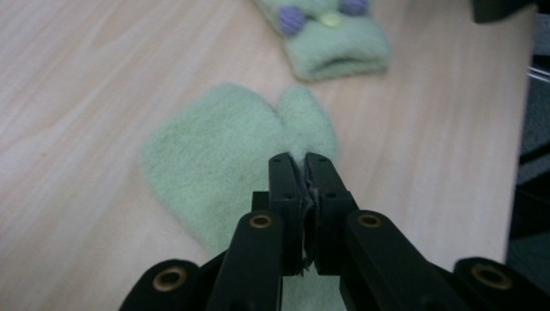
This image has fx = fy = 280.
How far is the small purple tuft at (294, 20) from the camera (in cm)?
15.7
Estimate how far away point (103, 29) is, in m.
0.18
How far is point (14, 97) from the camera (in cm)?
16.0
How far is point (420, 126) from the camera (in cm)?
16.2
